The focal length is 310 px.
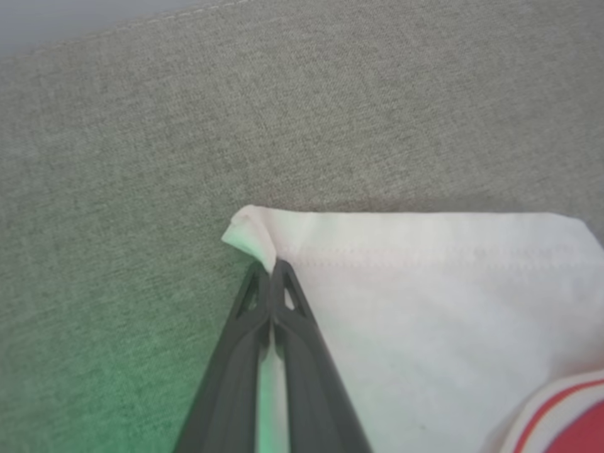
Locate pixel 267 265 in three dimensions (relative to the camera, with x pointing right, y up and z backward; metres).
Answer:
(-0.011, -0.012, -0.097)

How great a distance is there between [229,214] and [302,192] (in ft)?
0.086

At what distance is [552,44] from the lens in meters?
0.139

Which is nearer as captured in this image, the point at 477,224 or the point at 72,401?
the point at 72,401

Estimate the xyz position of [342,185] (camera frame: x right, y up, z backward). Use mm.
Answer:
(14, 15, -111)

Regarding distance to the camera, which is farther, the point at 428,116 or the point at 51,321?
the point at 428,116

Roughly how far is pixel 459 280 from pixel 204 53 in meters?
0.127

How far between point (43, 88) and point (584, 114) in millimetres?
219

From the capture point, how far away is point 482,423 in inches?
4.15

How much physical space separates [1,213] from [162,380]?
0.247 ft

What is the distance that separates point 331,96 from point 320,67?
0.014 m

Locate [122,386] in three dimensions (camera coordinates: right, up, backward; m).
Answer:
(-0.053, -0.047, -0.086)

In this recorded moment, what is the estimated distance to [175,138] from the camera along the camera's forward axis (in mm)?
105

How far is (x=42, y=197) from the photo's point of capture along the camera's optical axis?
0.304 ft

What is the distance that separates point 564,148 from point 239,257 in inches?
5.45

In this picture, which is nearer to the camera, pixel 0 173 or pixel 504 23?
pixel 0 173

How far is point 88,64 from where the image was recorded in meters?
0.104

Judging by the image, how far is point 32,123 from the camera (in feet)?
0.317

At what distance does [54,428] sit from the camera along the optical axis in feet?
0.265

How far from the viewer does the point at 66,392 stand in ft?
0.269

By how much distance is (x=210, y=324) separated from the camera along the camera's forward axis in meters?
0.093
